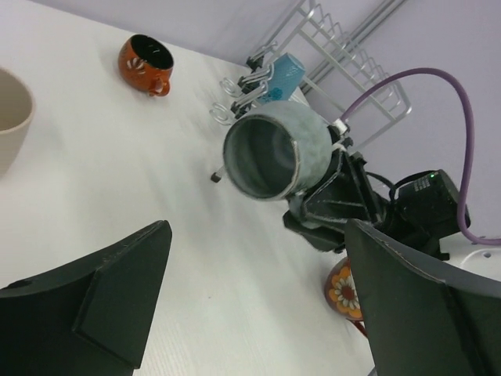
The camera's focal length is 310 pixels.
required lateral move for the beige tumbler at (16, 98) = left
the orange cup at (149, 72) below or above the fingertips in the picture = above
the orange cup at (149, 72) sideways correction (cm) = 16 to the left
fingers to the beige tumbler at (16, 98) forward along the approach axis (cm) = 15
